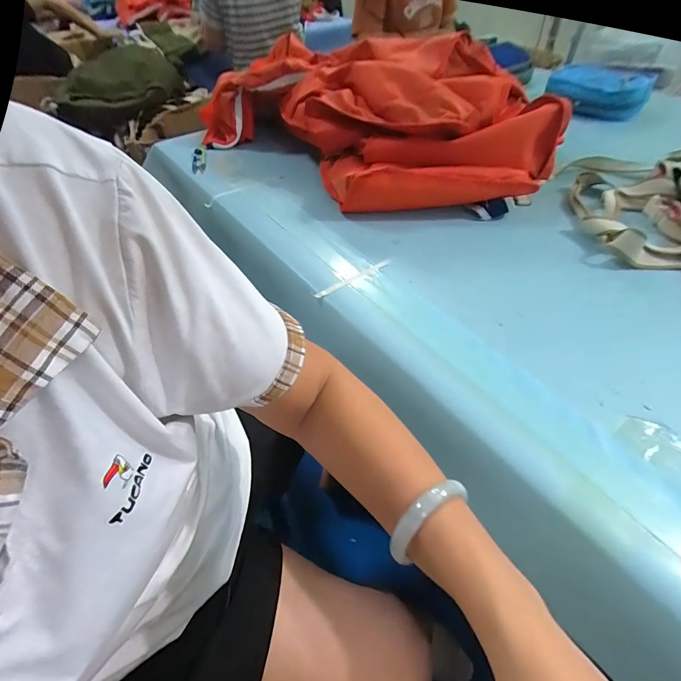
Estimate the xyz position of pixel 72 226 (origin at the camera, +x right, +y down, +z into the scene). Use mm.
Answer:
(-117, -50, 154)

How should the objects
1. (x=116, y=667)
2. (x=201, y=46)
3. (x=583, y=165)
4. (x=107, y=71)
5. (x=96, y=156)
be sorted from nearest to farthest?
1. (x=96, y=156)
2. (x=116, y=667)
3. (x=583, y=165)
4. (x=107, y=71)
5. (x=201, y=46)

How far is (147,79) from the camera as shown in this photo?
109.0 cm

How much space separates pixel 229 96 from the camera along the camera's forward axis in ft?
2.276

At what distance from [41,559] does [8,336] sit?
0.382 feet

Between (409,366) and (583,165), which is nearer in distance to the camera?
(409,366)

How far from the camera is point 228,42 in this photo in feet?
3.673

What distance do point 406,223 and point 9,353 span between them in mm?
547

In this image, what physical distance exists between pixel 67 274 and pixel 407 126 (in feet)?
1.707

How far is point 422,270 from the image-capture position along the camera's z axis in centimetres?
48.9

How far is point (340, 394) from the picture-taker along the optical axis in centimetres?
28.1

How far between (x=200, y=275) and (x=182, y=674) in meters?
0.466

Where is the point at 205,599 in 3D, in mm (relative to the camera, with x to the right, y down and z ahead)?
(-140, 268, 365)

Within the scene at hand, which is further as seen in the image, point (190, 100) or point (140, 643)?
point (190, 100)

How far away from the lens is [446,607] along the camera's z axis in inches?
30.85

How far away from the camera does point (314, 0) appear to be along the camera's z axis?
1.195m

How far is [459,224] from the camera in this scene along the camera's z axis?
57.5cm

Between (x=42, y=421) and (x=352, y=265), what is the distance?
42.7 cm

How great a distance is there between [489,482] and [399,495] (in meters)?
0.136

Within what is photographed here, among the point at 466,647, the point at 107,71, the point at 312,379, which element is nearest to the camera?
the point at 312,379

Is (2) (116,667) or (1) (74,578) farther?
(2) (116,667)

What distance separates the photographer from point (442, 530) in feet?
0.694

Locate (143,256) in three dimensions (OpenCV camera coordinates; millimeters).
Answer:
(-96, -41, 171)
